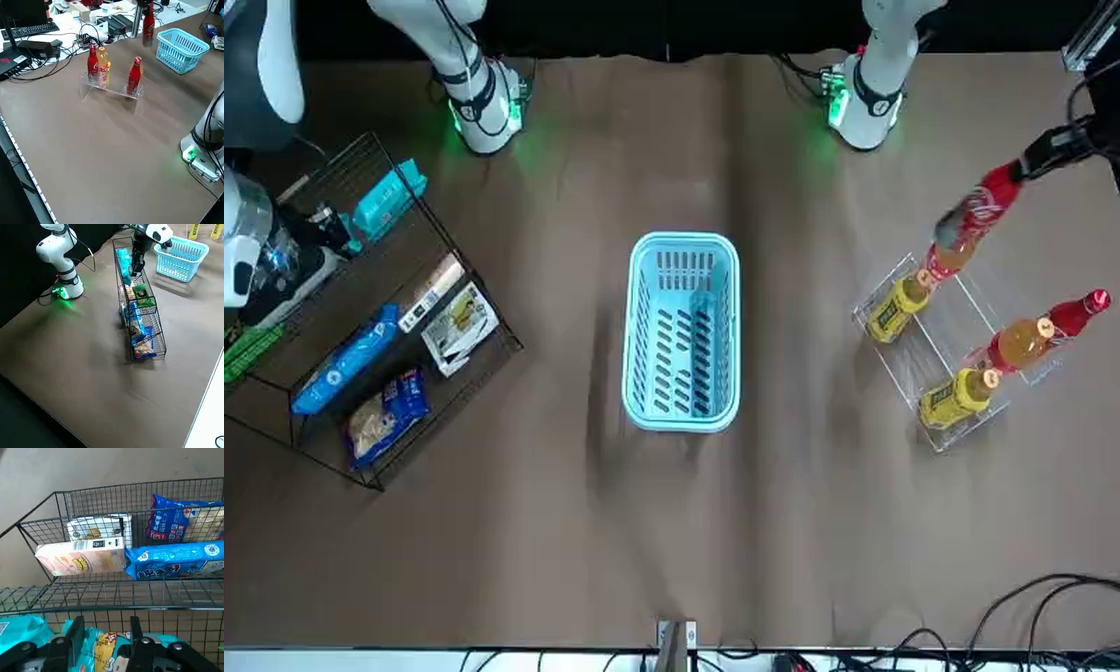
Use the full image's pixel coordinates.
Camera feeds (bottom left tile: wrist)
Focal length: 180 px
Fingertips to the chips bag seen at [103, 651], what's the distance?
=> 2 cm.
